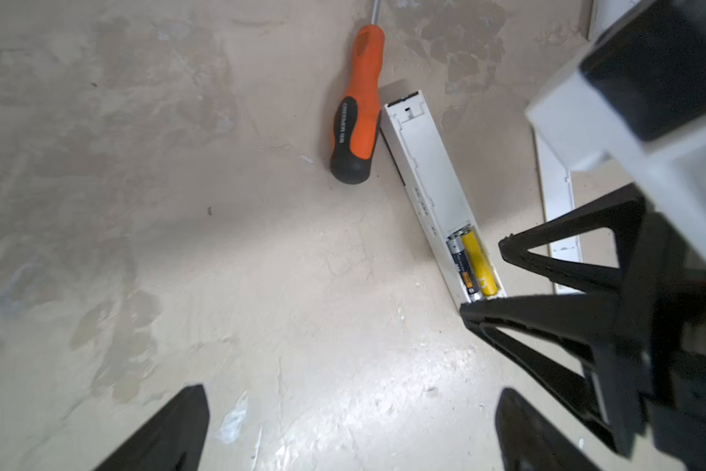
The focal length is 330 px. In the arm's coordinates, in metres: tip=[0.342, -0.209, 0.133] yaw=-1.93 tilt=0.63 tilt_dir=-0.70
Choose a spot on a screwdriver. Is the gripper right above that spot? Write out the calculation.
Screwdriver: at (355, 125)
Spot straight below the gripper: (301, 327)
Error right in the image ≈ 0.028 m
Error up in the image ≈ 0.116 m
Image right, in the arm's axes = (cos(yaw), sin(yaw)) = (cos(-1.93), sin(-1.93)) = (-0.352, -0.936)
Image up, in the arm's axes = (-sin(yaw), cos(yaw)) = (0.936, -0.352)
Move = error right · image right + error up · image up = 0.028 · (-0.352, -0.936) + 0.116 · (0.936, -0.352) = (0.099, -0.067) m
New position = tip + move = (0.342, -0.209) + (0.099, -0.067) = (0.441, -0.276) m
Distance to move = √(0.099² + (-0.067)²) = 0.120 m
Lined up (within 0.02 m)? 0.120 ≥ 0.02, so no
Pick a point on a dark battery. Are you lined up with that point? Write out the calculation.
Dark battery: at (456, 246)
Spot straight below the gripper: (301, 327)
Error right in the image ≈ 0.099 m
Error up in the image ≈ 0.048 m
Image right, in the arm's axes = (cos(yaw), sin(yaw)) = (cos(-1.93), sin(-1.93)) = (-0.352, -0.936)
Image up, in the arm's axes = (-sin(yaw), cos(yaw)) = (0.936, -0.352)
Move = error right · image right + error up · image up = 0.099 · (-0.352, -0.936) + 0.048 · (0.936, -0.352) = (0.010, -0.110) m
New position = tip + move = (0.342, -0.209) + (0.010, -0.110) = (0.352, -0.319) m
Distance to move = √(0.010² + (-0.110)²) = 0.110 m
Lined up (within 0.02 m)? 0.110 ≥ 0.02, so no
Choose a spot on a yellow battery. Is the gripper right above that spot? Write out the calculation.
Yellow battery: at (482, 267)
Spot straight below the gripper: (301, 327)
Error right in the image ≈ 0.119 m
Error up in the image ≈ 0.035 m
Image right, in the arm's axes = (cos(yaw), sin(yaw)) = (cos(-1.93), sin(-1.93)) = (-0.352, -0.936)
Image up, in the arm's axes = (-sin(yaw), cos(yaw)) = (0.936, -0.352)
Move = error right · image right + error up · image up = 0.119 · (-0.352, -0.936) + 0.035 · (0.936, -0.352) = (-0.009, -0.124) m
New position = tip + move = (0.342, -0.209) + (-0.009, -0.124) = (0.333, -0.333) m
Distance to move = √((-0.009)² + (-0.124)²) = 0.124 m
Lined up (within 0.02 m)? 0.124 ≥ 0.02, so no
